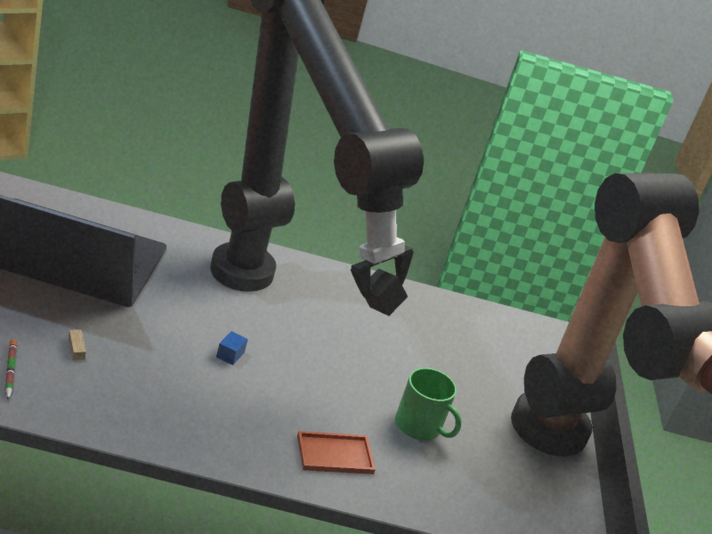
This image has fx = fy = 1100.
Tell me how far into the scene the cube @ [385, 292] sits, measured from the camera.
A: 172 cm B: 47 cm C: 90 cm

A: 172 cm

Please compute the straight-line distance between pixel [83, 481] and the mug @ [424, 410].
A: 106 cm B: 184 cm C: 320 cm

A: 106 cm

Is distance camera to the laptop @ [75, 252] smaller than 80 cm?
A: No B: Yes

A: No

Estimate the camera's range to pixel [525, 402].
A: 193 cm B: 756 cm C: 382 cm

A: 193 cm

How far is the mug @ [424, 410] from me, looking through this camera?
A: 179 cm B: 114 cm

A: 179 cm

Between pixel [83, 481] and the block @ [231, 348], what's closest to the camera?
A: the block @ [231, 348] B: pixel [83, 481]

A: the block @ [231, 348]

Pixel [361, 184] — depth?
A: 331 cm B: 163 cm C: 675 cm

B: 163 cm

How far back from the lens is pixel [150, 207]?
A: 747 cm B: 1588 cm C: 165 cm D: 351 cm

D: 351 cm

